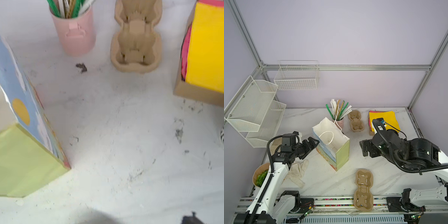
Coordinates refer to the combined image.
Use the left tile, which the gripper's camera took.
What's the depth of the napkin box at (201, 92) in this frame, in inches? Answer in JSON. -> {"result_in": 18.1}
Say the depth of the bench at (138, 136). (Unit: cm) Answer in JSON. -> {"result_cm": 46.0}
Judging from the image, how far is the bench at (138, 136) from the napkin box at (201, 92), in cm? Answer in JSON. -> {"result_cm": 14.7}
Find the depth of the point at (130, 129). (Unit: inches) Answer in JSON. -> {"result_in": 18.3}
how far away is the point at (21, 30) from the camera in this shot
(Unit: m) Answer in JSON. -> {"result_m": 0.554}
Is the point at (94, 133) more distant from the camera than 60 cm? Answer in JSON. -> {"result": false}
